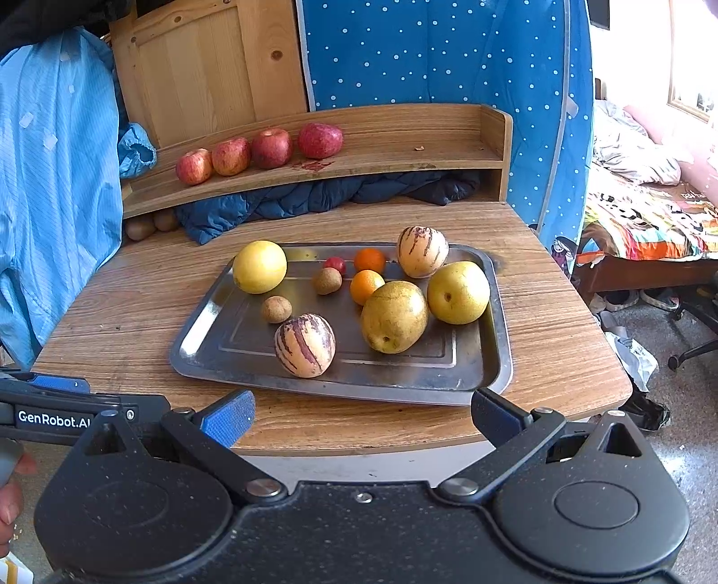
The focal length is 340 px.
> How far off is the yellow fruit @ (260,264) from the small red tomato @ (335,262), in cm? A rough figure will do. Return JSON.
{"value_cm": 8}
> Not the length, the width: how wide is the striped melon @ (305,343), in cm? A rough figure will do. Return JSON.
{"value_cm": 5}
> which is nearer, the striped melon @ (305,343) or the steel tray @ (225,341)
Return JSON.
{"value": "striped melon"}
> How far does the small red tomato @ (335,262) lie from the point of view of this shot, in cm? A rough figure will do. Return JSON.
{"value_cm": 35}
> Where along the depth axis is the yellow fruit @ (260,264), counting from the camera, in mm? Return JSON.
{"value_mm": 327}
